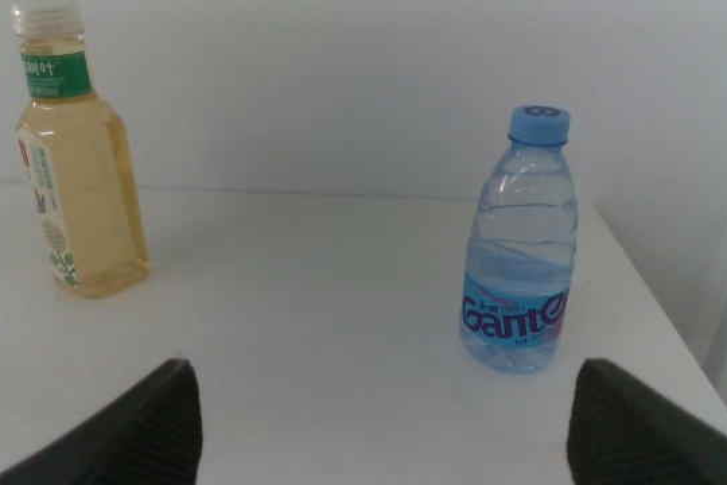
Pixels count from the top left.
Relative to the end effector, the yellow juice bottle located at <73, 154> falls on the left.
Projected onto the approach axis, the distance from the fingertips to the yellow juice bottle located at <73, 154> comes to 11.6 in.
